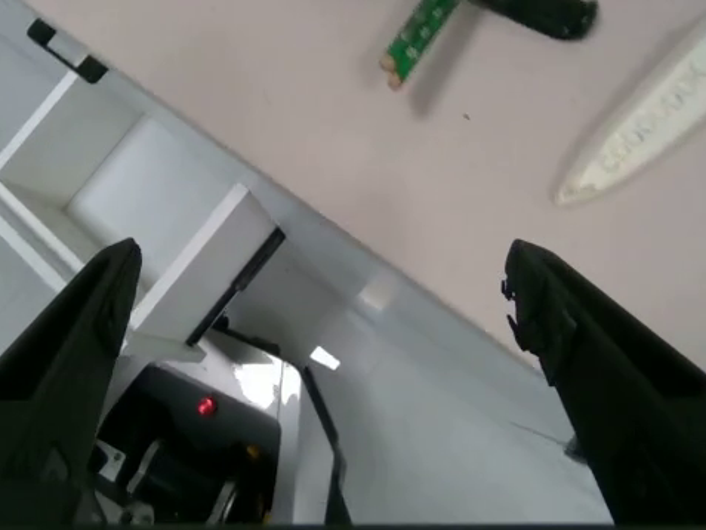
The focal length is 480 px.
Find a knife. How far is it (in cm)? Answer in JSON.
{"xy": [659, 114], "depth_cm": 19.1}
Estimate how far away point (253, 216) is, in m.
0.59
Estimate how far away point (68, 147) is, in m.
0.70
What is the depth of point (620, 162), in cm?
19.1
